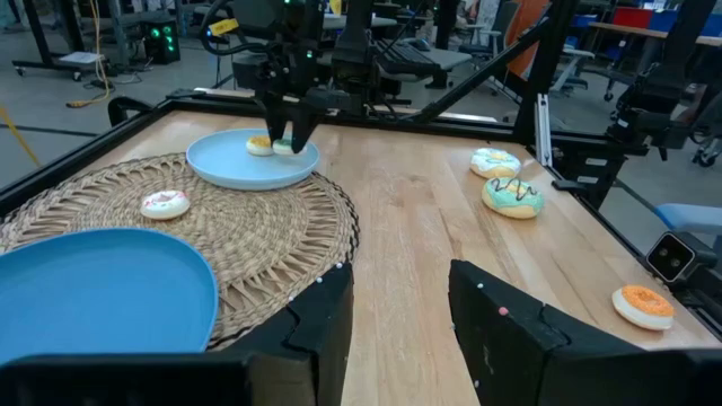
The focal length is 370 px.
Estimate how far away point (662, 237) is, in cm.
40.6
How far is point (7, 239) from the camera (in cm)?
35.0
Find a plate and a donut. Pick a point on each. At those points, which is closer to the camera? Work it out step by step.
Plate: pixel (234, 169), depth ≈ 50.6 cm
Donut: pixel (643, 306), depth ≈ 33.8 cm
Comparison: 33.8 < 50.6
Closer: donut
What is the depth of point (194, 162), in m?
0.493
